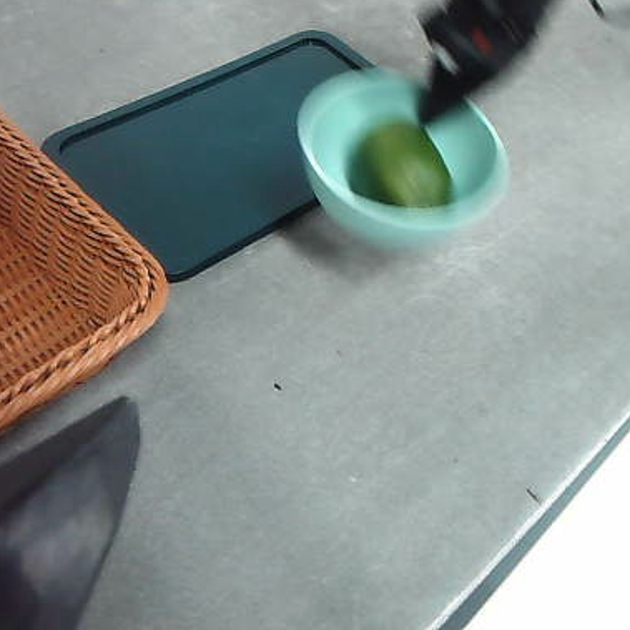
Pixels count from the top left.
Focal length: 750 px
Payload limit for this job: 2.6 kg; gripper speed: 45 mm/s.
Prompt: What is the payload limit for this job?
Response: The payload limit is 2.6 kg.

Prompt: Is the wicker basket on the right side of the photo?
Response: No, the wicker basket is on the left side.

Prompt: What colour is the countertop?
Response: Grey.

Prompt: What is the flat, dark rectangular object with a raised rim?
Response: A tray.

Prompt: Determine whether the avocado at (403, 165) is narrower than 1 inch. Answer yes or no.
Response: no

